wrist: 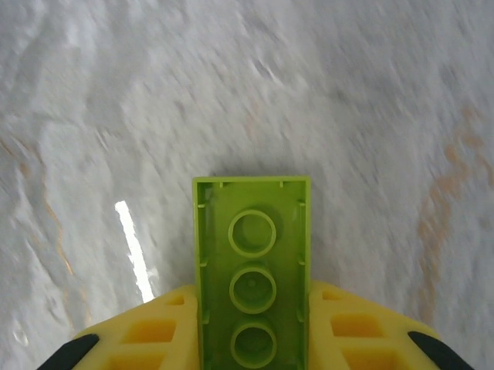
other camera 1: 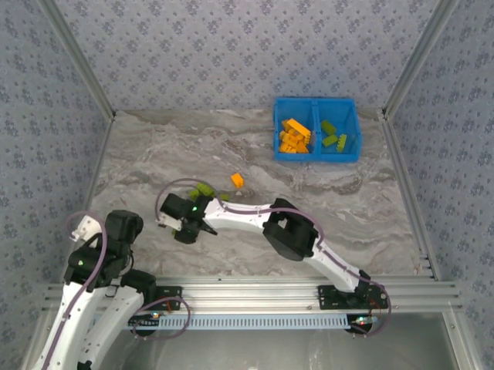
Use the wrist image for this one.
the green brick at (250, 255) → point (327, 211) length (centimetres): 3.0
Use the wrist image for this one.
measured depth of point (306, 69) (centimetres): 9.4
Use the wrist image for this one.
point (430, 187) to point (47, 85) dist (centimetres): 12.5
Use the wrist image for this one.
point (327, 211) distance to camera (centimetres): 9.6
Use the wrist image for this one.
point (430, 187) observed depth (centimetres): 9.6
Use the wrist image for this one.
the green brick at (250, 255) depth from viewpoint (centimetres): 8.1
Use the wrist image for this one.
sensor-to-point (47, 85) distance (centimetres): 9.3
